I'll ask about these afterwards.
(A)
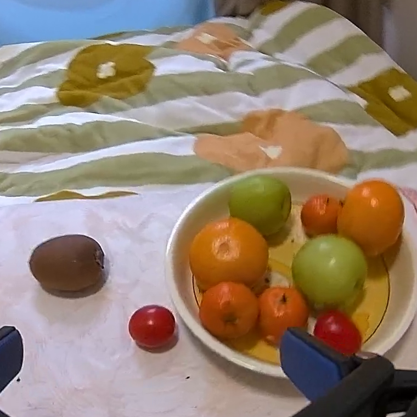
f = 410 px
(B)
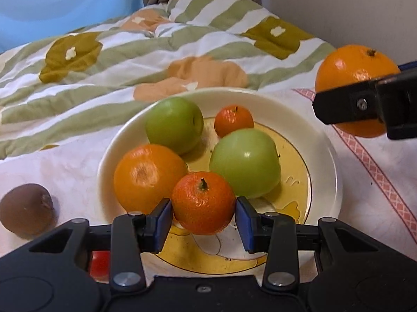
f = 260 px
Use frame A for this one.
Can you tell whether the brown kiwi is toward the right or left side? left
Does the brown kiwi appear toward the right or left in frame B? left
